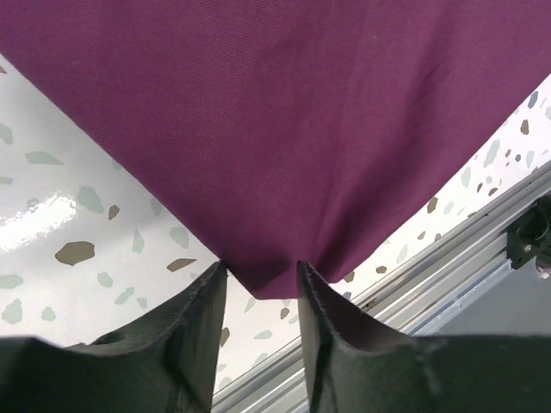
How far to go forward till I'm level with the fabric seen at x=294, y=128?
4.1 cm
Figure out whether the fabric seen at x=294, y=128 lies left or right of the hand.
right
